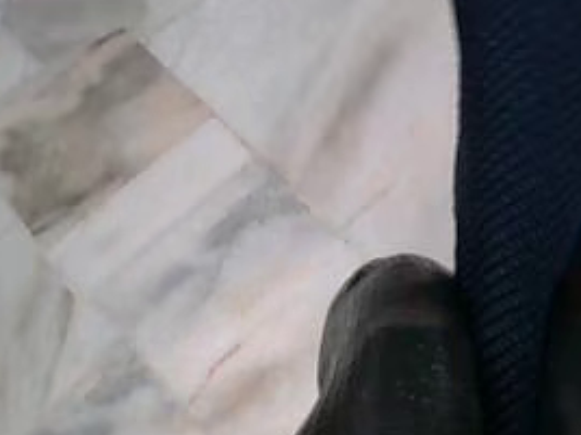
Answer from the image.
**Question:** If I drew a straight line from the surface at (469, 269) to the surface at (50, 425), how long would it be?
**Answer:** Around 108.6 cm

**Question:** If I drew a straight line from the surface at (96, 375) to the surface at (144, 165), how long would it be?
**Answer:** Around 28.7 cm

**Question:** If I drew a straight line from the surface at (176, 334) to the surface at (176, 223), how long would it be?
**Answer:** Around 15.0 cm

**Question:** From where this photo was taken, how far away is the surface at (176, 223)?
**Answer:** Around 112.9 cm

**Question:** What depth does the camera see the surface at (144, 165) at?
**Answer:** Around 120.6 cm

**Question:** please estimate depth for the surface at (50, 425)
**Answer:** Around 108.7 cm

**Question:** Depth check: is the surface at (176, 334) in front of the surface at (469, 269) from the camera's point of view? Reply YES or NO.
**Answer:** NO

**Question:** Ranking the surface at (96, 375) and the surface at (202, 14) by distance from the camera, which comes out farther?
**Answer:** The surface at (202, 14)

